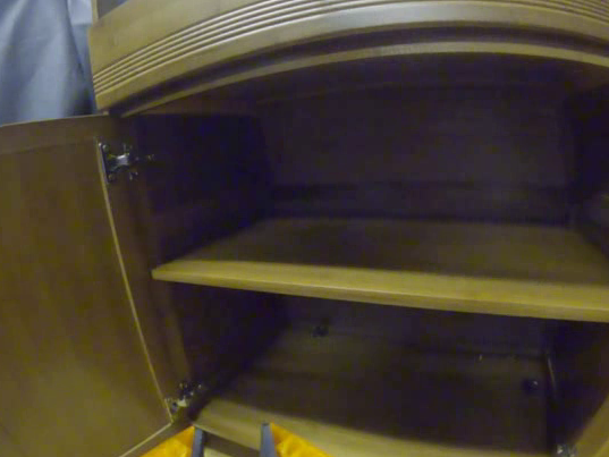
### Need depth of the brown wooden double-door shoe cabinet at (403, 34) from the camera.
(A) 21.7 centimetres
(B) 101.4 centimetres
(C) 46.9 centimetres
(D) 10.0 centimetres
(A)

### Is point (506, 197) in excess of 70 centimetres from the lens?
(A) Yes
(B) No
(B)

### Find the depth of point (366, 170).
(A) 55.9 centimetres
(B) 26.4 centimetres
(A)

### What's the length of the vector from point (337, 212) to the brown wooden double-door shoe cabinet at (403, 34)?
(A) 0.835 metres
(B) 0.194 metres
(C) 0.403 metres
(C)

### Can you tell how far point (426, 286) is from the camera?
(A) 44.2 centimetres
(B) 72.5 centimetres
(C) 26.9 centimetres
(C)

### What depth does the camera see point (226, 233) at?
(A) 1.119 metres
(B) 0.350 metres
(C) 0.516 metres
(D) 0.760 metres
(C)

